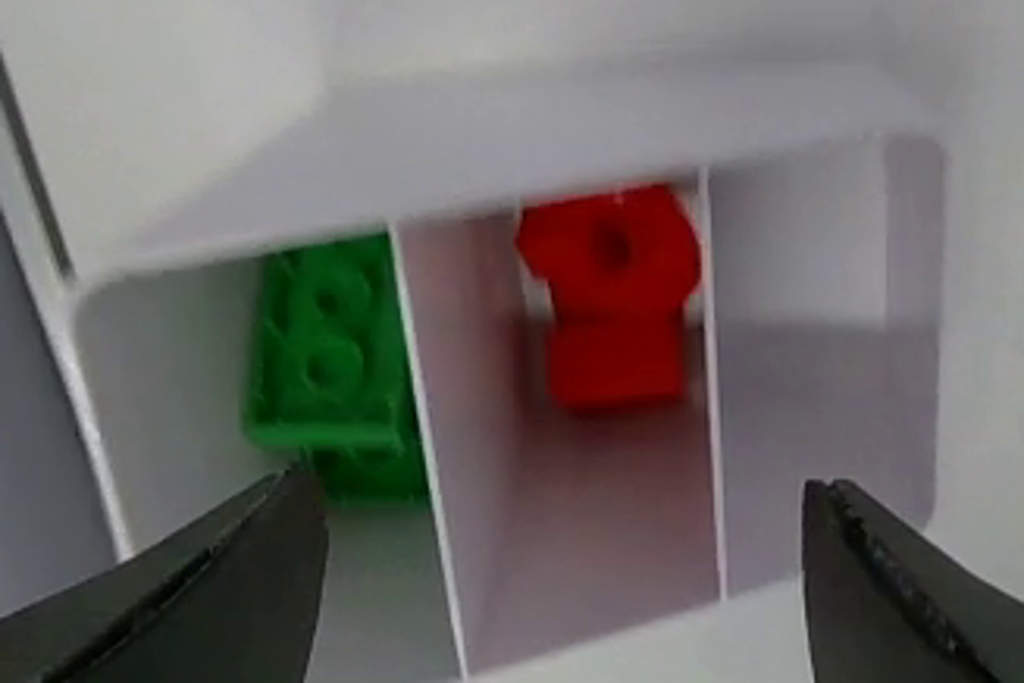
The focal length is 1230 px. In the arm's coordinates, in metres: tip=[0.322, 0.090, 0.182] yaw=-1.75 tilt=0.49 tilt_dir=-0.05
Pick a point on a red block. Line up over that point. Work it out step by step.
Red block: pixel (602, 361)
Where the gripper would land: (629, 210)
Offset right in the image ≈ -0.007 m
Offset up in the image ≈ -0.041 m
Image right, in the arm's axes = (cos(yaw), sin(yaw)) = (cos(-1.75), sin(-1.75)) = (-0.178, -0.984)
Image up, in the arm's axes = (-sin(yaw), cos(yaw)) = (0.984, -0.178)
Move = offset right × image right + offset up × image up = -0.007 × (-0.178, -0.984) + (-0.041) × (0.984, -0.178) = (-0.039, 0.014) m
Target = tip + move = (0.322, 0.090) + (-0.039, 0.014) = (0.283, 0.104) m
Length of the move = √((-0.039)² + 0.014²) = 0.041 m
Lined up before the move (within 0.02 m)? 0.041 ≥ 0.02, so no
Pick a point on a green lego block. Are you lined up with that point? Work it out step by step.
Green lego block: pixel (333, 377)
Where the gripper would land: (629, 210)
Offset right in the image ≈ -0.060 m
Offset up in the image ≈ -0.031 m
Image right, in the arm's axes = (cos(yaw), sin(yaw)) = (cos(-1.75), sin(-1.75)) = (-0.178, -0.984)
Image up, in the arm's axes = (-sin(yaw), cos(yaw)) = (0.984, -0.178)
Move = offset right × image right + offset up × image up = -0.060 × (-0.178, -0.984) + (-0.031) × (0.984, -0.178) = (-0.020, 0.065) m
Target = tip + move = (0.322, 0.090) + (-0.020, 0.065) = (0.302, 0.155) m
Length of the move = √((-0.020)² + 0.065²) = 0.068 m
Lined up (within 0.02 m)? 0.068 ≥ 0.02, so no
